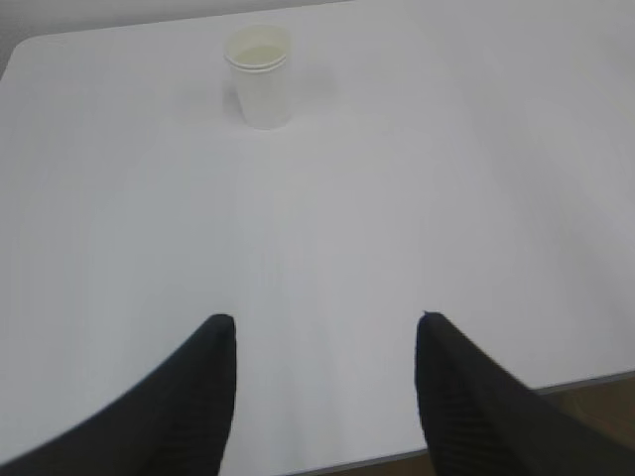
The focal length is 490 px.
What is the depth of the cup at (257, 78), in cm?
49.5
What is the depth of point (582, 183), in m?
0.463
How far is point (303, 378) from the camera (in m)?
0.358
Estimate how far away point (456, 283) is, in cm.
40.2
